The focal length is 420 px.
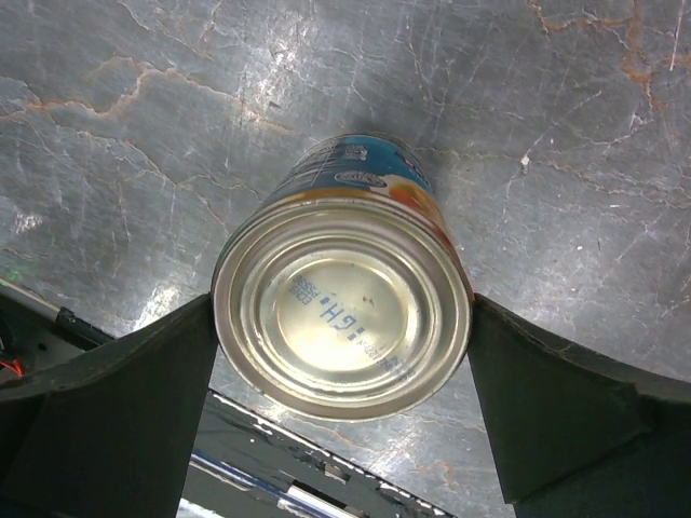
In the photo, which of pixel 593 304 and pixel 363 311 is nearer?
pixel 363 311

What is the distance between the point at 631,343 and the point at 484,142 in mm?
156

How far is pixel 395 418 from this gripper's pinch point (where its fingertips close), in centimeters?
17.4

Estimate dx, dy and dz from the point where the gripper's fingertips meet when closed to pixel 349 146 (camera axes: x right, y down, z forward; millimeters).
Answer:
(4, -67, 36)

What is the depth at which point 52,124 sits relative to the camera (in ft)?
0.74

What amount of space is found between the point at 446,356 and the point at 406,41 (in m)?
0.15

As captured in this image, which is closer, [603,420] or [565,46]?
[603,420]

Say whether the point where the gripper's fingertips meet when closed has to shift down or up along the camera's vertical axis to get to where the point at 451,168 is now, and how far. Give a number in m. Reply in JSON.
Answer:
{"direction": "up", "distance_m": 0.064}

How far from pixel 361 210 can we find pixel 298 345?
0.05 metres

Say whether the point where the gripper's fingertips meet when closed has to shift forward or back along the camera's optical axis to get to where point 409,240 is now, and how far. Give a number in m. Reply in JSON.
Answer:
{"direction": "back", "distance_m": 0.029}

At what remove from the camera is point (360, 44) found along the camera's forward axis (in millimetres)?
198

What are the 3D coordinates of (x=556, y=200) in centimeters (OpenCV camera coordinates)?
(11.1, -3.2, 22.1)

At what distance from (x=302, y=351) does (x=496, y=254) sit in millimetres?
142

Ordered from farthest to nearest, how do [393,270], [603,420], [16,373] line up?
[16,373] > [393,270] > [603,420]

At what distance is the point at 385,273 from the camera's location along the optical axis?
0.13 meters

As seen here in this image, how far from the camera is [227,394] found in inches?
11.63

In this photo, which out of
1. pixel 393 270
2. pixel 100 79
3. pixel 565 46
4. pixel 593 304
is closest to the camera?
pixel 393 270

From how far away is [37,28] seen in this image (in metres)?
0.21

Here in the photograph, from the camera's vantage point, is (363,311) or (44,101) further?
(44,101)

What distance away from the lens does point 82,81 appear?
21.5cm

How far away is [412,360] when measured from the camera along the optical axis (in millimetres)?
136

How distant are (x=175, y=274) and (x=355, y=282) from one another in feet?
0.55

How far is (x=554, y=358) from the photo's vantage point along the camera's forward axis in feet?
0.29

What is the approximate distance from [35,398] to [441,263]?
98mm

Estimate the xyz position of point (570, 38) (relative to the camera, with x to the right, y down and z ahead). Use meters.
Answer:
(0.103, -0.101, 0.190)

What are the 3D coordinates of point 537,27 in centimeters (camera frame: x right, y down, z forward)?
(8.7, -10.6, 19.0)

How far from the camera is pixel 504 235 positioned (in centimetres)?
23.2
